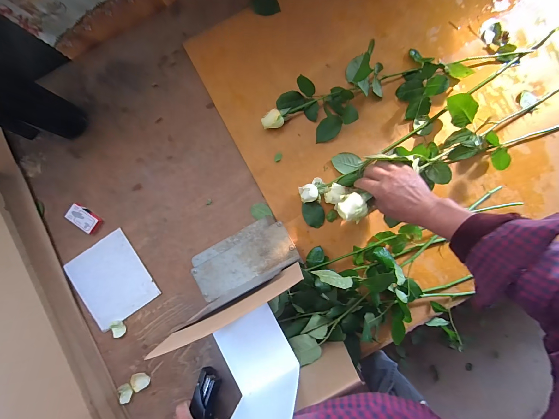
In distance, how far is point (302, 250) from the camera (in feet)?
1.765

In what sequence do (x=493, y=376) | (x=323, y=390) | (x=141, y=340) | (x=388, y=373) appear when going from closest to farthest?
1. (x=323, y=390)
2. (x=388, y=373)
3. (x=141, y=340)
4. (x=493, y=376)

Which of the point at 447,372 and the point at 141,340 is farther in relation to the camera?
the point at 447,372

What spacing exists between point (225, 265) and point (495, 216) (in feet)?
1.493

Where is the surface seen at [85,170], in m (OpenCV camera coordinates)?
(-0.443, -0.090, 0.569)

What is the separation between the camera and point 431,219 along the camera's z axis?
0.385 metres

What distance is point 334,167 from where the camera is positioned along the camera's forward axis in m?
0.545

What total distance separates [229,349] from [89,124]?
577 millimetres

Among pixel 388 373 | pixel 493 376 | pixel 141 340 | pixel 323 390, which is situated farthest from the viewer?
pixel 493 376

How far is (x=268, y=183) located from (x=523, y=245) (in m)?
0.416

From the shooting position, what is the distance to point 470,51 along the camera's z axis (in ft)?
1.773

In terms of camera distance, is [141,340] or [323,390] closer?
[323,390]

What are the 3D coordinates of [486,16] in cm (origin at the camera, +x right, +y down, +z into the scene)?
(44.6, -41.5, 53.8)

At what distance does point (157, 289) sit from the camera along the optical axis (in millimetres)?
542

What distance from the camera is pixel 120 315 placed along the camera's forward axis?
0.538m

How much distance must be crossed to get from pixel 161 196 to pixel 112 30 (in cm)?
40.0

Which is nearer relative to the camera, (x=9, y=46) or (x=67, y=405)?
(x=67, y=405)

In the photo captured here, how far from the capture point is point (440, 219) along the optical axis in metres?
0.376

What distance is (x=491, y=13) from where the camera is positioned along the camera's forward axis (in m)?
0.539

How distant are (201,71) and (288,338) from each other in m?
0.596

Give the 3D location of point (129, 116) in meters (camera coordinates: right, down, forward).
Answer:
(-0.349, -0.215, 0.579)

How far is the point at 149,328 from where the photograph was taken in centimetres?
54.4

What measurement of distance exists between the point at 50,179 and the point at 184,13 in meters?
0.492
